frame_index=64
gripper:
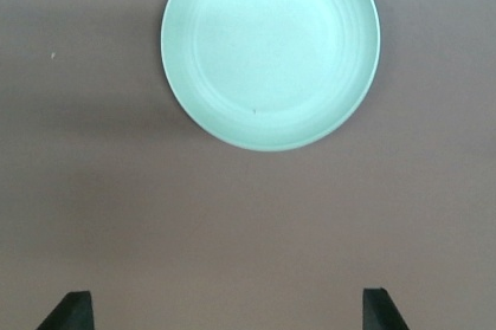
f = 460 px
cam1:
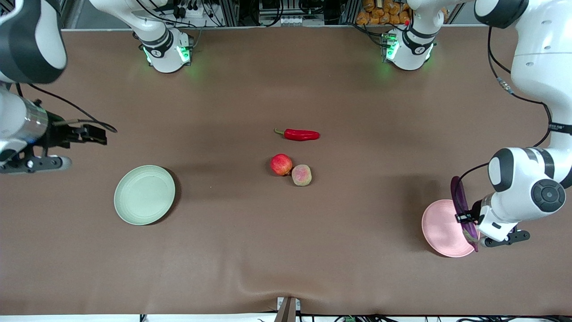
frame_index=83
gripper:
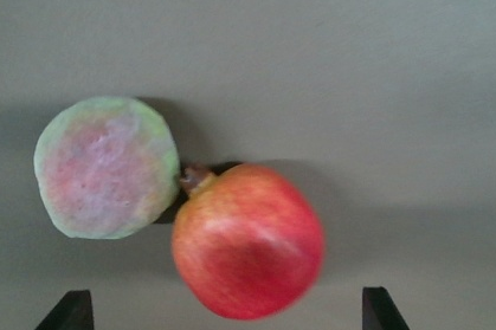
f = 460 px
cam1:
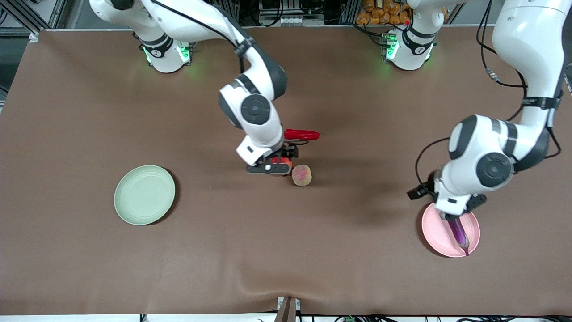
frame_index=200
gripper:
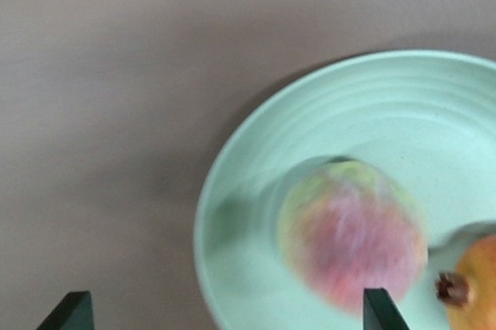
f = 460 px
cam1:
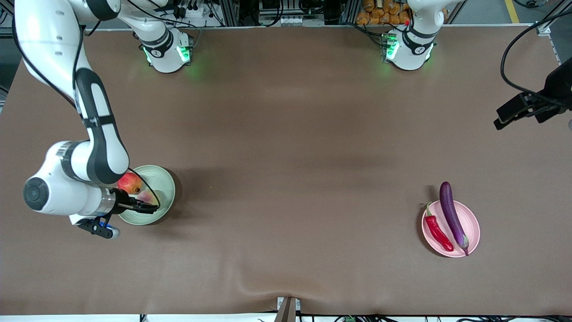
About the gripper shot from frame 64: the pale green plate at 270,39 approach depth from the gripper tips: 337 mm
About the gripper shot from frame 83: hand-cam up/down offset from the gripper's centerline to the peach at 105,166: up 37 mm
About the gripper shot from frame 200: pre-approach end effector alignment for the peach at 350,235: right 54 mm, up 5 mm
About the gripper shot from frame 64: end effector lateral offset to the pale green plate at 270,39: right 26 mm
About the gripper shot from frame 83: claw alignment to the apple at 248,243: right 6 mm, up 0 mm
